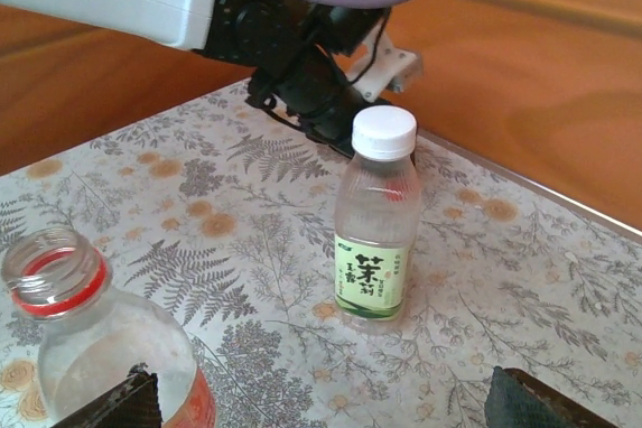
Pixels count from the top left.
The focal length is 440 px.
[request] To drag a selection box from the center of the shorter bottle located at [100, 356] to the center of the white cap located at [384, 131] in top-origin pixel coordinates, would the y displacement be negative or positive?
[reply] negative
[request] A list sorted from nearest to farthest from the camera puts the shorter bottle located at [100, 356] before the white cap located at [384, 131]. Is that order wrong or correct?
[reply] correct
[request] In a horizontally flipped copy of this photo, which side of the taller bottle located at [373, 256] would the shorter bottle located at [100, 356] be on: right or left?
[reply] right
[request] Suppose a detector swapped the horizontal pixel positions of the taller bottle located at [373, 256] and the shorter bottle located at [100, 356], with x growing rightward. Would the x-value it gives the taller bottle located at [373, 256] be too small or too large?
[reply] too small
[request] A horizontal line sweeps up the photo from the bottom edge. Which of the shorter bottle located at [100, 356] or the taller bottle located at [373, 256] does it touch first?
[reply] the shorter bottle
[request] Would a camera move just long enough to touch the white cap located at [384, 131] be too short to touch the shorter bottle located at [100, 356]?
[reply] no
